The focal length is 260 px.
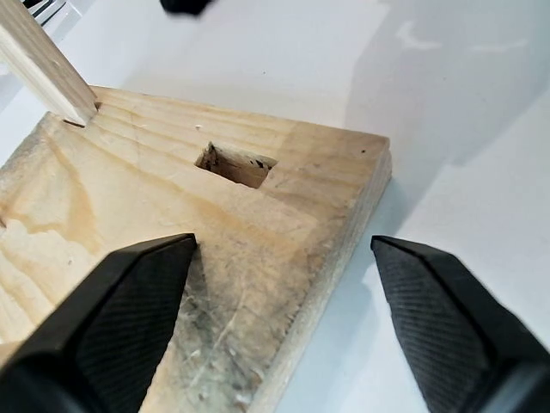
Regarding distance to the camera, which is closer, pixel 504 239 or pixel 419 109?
pixel 504 239

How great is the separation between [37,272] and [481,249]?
8.11 inches

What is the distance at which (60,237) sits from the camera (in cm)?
13.7

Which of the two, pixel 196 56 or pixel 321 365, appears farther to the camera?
pixel 196 56

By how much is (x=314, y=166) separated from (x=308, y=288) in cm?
4.7

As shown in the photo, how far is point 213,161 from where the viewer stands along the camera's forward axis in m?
0.131

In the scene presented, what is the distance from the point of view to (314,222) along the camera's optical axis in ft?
0.292

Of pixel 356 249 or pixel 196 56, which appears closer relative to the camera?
pixel 356 249

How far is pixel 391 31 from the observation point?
6.62 inches

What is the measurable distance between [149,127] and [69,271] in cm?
8.6

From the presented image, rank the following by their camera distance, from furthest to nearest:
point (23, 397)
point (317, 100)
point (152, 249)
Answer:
point (317, 100)
point (152, 249)
point (23, 397)

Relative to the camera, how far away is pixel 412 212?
0.383 ft

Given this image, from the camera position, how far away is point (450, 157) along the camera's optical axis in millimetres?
122

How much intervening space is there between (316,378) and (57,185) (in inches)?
7.07

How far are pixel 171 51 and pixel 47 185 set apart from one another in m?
0.183

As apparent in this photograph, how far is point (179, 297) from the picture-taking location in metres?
0.087

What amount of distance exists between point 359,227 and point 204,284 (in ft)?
0.203

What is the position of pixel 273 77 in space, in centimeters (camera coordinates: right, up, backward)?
(-0.5, 10.8, -19.1)

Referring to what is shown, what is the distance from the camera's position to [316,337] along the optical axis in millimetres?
107

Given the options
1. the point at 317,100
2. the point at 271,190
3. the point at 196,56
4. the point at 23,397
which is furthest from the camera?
the point at 196,56

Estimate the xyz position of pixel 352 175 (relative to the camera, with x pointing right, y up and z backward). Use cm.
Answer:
(2.6, 1.8, -9.5)

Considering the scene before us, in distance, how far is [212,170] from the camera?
13.3 cm

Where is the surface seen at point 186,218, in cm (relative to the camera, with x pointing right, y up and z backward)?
(-3.9, 0.3, -10.9)
